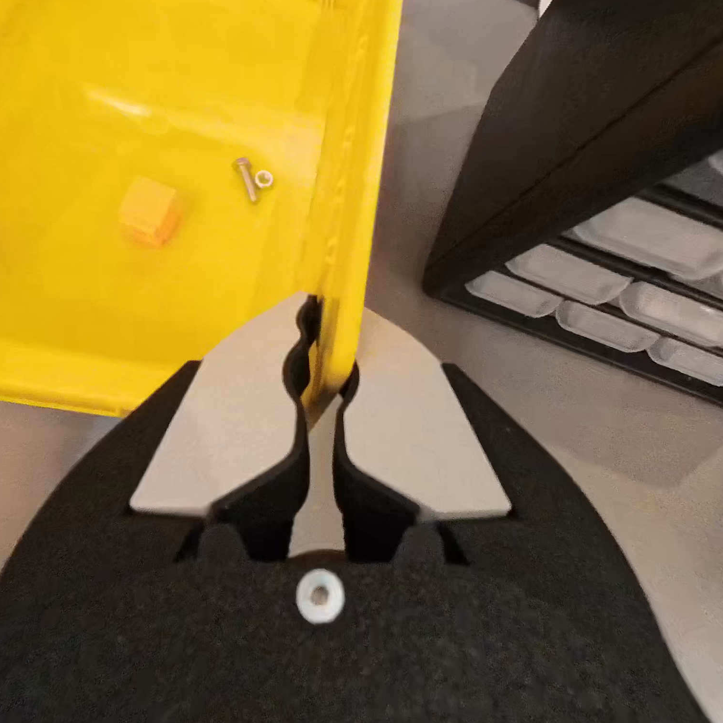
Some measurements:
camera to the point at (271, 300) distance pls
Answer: Its depth is about 20.4 centimetres.
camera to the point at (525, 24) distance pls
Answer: Its depth is about 29.5 centimetres.
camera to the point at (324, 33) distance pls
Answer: Its depth is about 23.1 centimetres.
